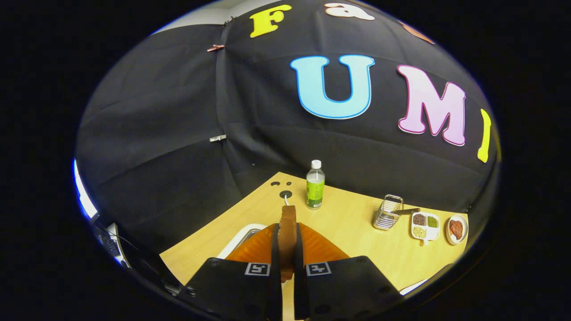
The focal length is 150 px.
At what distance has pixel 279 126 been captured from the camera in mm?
705

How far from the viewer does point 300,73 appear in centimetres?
50.3

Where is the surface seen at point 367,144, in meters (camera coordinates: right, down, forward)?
(0.315, -0.102, 0.523)

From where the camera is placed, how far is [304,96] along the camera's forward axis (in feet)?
1.824

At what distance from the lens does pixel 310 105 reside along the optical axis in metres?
0.567

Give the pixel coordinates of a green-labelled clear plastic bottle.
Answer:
(315, 185)

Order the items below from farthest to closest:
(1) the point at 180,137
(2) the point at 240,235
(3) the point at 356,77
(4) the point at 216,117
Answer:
(4) the point at 216,117 → (1) the point at 180,137 → (3) the point at 356,77 → (2) the point at 240,235

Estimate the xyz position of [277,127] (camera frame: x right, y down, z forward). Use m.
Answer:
(-0.059, -0.225, 0.717)

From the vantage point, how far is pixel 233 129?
81.9 cm

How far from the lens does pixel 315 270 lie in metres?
0.060

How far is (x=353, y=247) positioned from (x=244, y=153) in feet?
2.705

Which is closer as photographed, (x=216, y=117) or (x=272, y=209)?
(x=272, y=209)

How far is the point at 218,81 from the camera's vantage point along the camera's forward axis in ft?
2.162

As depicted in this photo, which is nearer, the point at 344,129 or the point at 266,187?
the point at 344,129

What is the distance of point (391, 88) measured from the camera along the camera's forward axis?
35.4 centimetres

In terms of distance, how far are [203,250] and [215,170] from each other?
56.3 centimetres

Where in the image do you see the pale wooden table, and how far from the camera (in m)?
(352, 232), 0.411 m

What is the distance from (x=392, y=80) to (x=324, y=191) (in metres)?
0.608

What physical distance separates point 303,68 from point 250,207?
70.0cm
